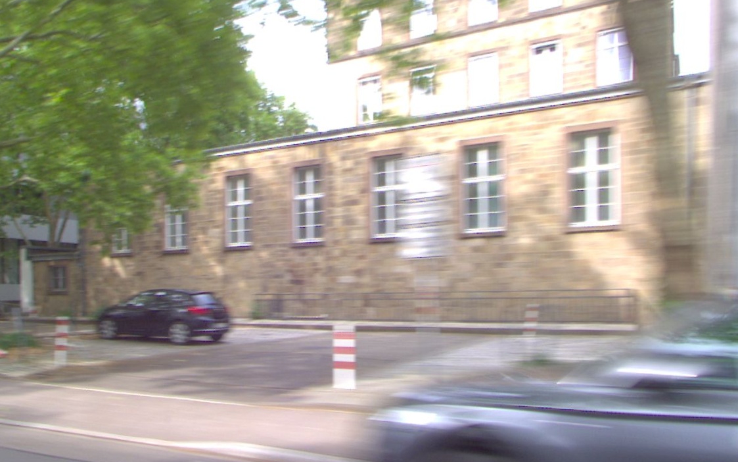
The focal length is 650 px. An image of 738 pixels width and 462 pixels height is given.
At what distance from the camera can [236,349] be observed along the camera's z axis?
53.0 feet

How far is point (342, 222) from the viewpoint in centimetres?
2603

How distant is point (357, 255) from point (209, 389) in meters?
15.8

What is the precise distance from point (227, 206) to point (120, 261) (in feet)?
23.0

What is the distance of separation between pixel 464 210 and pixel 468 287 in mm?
2698

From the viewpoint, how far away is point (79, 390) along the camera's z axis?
398 inches

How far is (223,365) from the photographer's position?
12.9 metres

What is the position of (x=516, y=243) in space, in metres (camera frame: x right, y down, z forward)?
(5.02, 0.47, 23.15)

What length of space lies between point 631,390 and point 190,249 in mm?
27570

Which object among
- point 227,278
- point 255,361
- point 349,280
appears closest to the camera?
point 255,361

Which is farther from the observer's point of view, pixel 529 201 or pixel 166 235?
pixel 166 235

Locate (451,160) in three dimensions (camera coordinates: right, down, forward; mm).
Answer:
(2927, -2415, 24356)

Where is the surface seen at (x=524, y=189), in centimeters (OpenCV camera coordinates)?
(526, -134, 2319)

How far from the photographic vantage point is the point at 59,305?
32.9m

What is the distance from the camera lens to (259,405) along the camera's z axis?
8.77m

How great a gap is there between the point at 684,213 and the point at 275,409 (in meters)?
5.48

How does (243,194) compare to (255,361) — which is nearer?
(255,361)

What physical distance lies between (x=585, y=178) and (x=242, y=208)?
1394 centimetres

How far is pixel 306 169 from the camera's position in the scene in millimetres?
27115

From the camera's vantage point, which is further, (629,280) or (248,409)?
(629,280)

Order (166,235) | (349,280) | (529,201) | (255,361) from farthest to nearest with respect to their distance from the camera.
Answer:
(166,235) → (349,280) → (529,201) → (255,361)

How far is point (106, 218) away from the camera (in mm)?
26265

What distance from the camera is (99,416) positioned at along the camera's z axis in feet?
27.4
